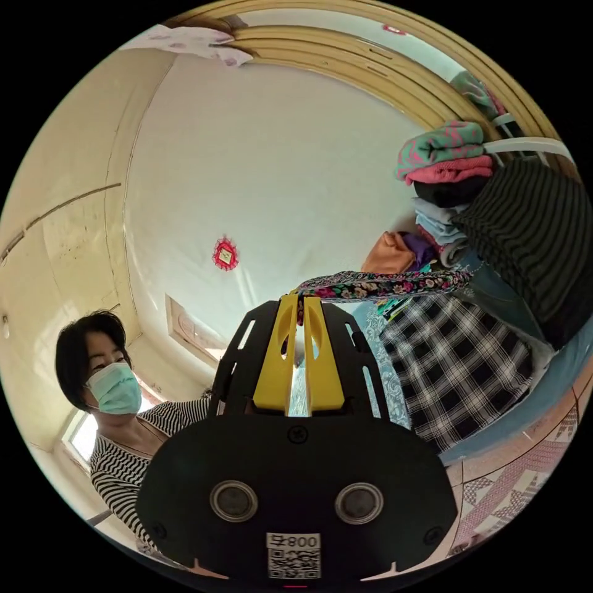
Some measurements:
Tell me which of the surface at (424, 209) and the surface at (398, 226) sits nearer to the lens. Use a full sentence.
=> Comparing how far the surface at (424, 209) and the surface at (398, 226) are from the camera, the nearer is the surface at (424, 209).
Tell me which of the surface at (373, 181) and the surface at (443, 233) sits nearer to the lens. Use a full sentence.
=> Comparing how far the surface at (373, 181) and the surface at (443, 233) are from the camera, the nearer is the surface at (443, 233).
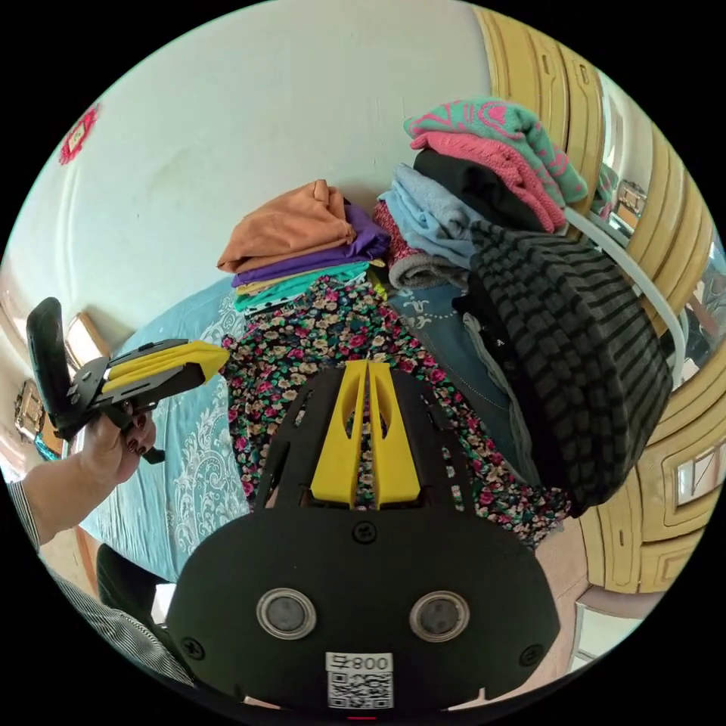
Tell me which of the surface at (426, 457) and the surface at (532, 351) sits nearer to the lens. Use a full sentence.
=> Comparing how far the surface at (426, 457) and the surface at (532, 351) are from the camera, the nearer is the surface at (426, 457).
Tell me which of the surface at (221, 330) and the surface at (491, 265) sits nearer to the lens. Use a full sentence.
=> Comparing how far the surface at (221, 330) and the surface at (491, 265) are from the camera, the nearer is the surface at (491, 265).
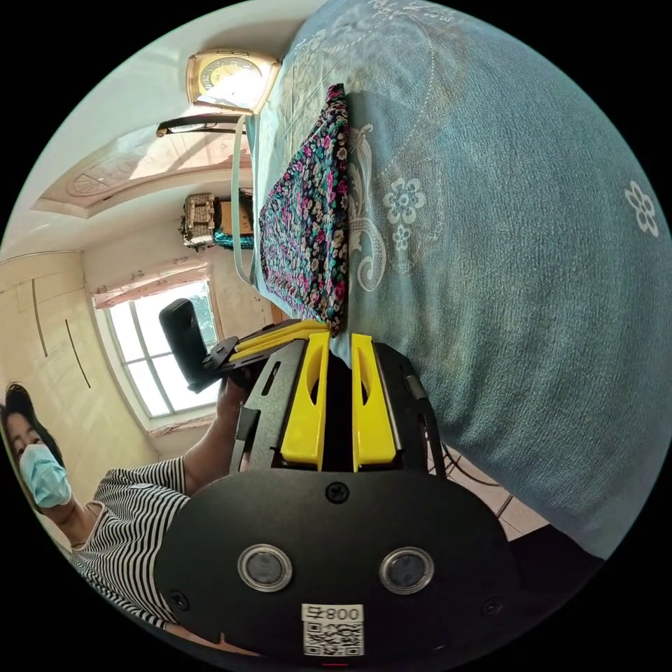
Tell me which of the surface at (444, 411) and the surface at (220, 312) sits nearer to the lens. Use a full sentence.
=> Comparing how far the surface at (444, 411) and the surface at (220, 312) are from the camera, the nearer is the surface at (444, 411).
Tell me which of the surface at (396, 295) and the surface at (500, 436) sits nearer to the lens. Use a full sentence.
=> Comparing how far the surface at (396, 295) and the surface at (500, 436) are from the camera, the nearer is the surface at (500, 436).
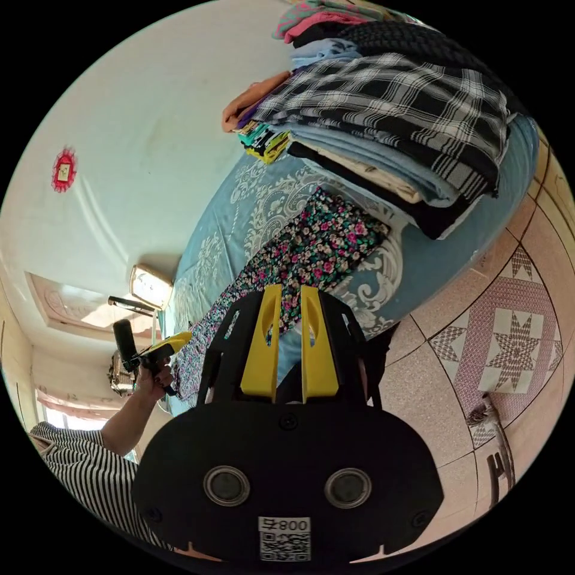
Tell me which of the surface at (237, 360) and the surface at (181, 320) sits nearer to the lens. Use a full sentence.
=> Comparing how far the surface at (237, 360) and the surface at (181, 320) are from the camera, the nearer is the surface at (237, 360).
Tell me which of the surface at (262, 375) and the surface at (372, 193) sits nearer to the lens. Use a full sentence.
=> Comparing how far the surface at (262, 375) and the surface at (372, 193) are from the camera, the nearer is the surface at (262, 375).
